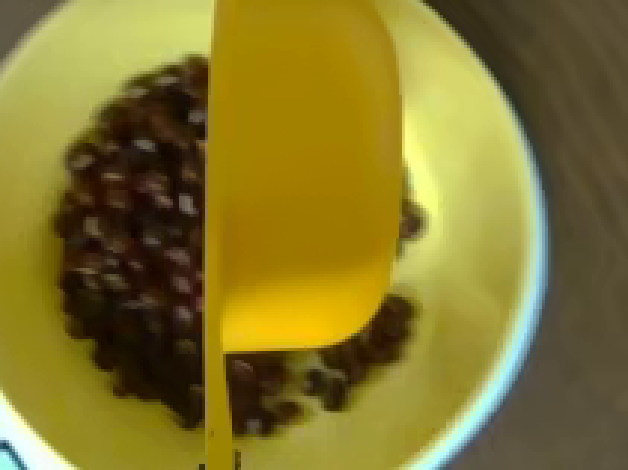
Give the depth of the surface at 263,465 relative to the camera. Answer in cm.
22 centimeters

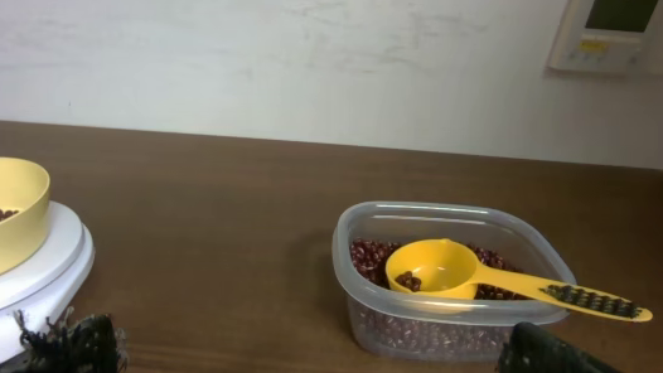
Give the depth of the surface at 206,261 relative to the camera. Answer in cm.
37 centimeters

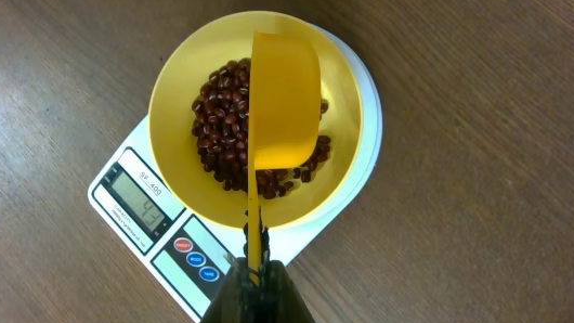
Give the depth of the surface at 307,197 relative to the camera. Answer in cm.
21 centimeters

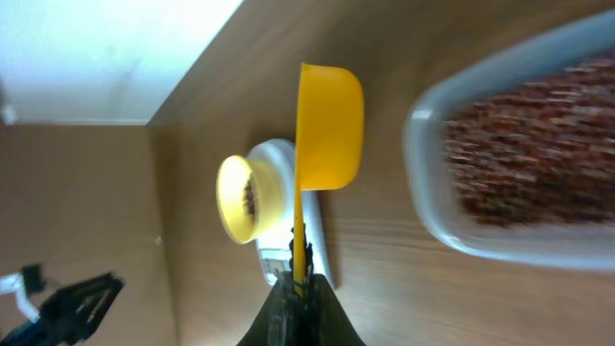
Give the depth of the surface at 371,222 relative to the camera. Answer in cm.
37 centimeters

